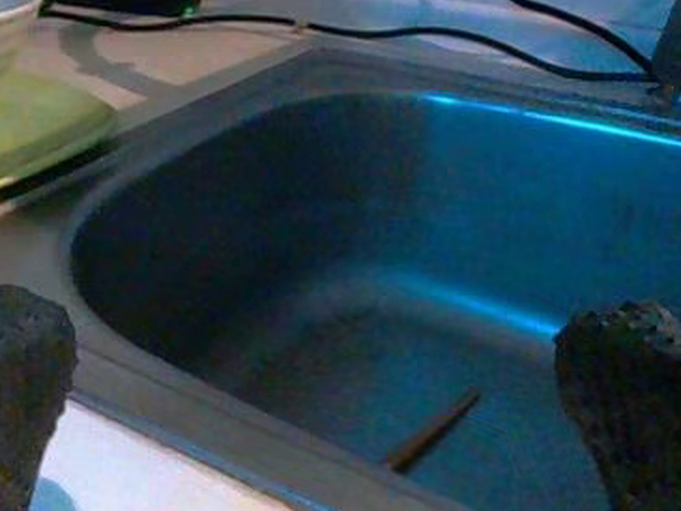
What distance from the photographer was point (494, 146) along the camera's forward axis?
0.53m

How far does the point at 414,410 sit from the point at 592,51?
0.29 meters

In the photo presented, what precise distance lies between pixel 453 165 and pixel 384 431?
7.55 inches

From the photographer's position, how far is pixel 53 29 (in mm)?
615

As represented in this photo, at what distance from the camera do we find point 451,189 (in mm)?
547

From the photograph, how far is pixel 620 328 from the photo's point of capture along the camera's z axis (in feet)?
0.30

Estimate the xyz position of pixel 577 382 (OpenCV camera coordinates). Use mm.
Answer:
(30, 16, 99)

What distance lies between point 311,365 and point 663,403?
451 millimetres

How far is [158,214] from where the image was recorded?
405mm

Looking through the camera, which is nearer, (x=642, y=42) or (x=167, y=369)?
(x=167, y=369)

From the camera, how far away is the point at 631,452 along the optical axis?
9.0 cm

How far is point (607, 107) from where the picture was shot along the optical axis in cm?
50.6

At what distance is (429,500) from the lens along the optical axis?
21.5 cm

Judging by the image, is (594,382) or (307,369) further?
(307,369)

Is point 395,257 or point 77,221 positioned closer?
point 77,221

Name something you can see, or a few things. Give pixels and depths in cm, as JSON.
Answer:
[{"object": "chopstick-like stick", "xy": [434, 429], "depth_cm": 48.5}]

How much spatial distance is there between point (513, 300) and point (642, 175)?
0.12 m

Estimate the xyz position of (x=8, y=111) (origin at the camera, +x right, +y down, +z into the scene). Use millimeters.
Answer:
(-195, -85, 424)
